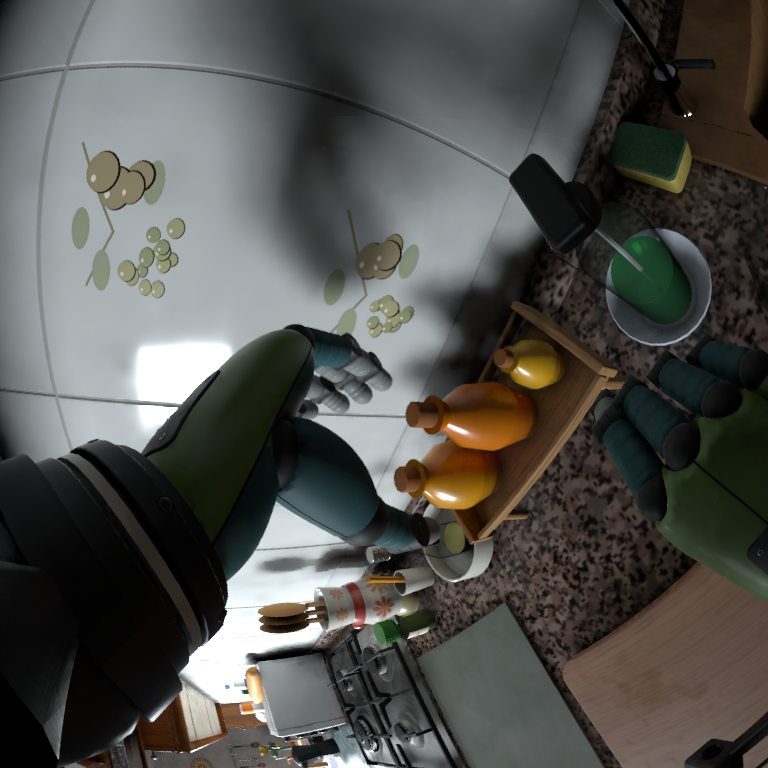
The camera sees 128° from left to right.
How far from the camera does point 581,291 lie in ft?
1.033

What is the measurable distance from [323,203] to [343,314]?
0.305 ft

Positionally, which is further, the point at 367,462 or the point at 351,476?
the point at 367,462

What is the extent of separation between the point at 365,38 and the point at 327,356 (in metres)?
0.225

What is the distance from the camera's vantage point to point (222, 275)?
22.2 cm

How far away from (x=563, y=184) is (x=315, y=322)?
21.0 cm

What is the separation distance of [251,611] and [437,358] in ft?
2.165

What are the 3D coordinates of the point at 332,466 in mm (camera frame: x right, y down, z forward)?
(-15, 25, 100)

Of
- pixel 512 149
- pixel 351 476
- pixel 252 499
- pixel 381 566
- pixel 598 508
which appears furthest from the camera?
pixel 381 566

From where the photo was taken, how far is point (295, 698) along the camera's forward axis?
75.9 cm

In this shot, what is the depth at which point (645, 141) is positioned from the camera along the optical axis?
198 millimetres

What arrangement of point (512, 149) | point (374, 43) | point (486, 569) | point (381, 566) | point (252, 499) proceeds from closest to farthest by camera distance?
point (252, 499)
point (374, 43)
point (512, 149)
point (486, 569)
point (381, 566)

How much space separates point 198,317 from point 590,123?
16.27 inches

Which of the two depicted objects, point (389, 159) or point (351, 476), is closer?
point (351, 476)

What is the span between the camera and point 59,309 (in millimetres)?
176

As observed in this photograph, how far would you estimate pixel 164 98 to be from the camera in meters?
0.132

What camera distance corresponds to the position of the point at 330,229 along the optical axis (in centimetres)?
23.3

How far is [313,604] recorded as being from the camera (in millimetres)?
474

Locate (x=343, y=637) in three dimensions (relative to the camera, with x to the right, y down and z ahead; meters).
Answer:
(-0.118, 0.740, 0.805)

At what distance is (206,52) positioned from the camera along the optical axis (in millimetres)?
122

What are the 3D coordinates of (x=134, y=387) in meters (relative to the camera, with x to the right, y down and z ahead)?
(-0.215, 0.003, 0.240)

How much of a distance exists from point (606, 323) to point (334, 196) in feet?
0.908

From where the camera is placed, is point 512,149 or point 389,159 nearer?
point 389,159
